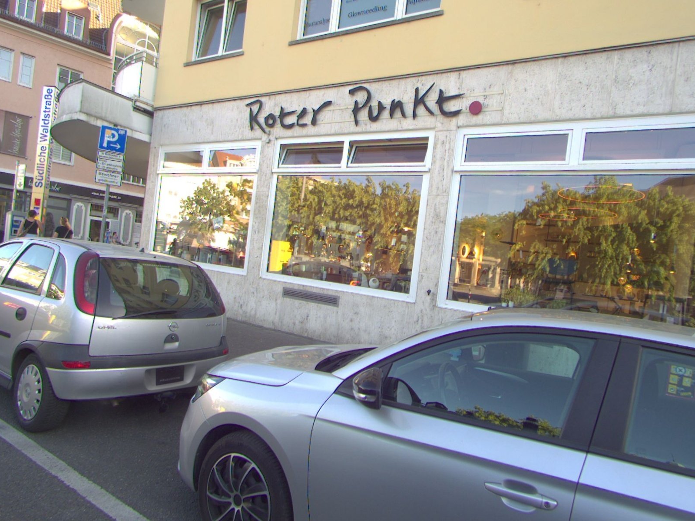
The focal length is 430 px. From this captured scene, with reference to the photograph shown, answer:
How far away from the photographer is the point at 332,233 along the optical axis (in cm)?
2985

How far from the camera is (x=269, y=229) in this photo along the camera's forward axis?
27.3 ft

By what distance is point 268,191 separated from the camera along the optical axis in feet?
27.4

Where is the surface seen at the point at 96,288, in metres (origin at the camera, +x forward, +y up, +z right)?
(3.47, -0.21, -1.99)

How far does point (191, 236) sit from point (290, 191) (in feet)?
10.0

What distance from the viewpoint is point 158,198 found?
10.2m

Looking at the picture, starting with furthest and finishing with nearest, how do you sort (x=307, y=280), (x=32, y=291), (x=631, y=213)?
1. (x=631, y=213)
2. (x=307, y=280)
3. (x=32, y=291)

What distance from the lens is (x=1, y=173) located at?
22.5 metres

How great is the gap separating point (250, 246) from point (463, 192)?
4201 millimetres

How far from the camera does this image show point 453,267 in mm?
6534

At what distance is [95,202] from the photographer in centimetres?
2515

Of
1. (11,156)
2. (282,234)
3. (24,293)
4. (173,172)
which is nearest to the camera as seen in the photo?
(24,293)

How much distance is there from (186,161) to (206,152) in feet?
6.03

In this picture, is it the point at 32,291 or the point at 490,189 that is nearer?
the point at 32,291

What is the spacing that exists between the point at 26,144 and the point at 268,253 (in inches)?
867

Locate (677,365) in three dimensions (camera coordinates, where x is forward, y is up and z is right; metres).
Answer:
(1.53, -0.37, 1.22)

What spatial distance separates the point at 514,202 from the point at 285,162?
20.2 ft

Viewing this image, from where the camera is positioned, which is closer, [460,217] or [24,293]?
[24,293]

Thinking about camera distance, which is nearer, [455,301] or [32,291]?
[32,291]

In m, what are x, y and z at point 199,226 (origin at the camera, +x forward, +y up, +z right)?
(10.26, 0.76, -3.50)

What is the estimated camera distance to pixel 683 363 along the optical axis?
58.1 inches

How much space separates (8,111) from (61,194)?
444 cm

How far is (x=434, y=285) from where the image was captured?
21.0 ft
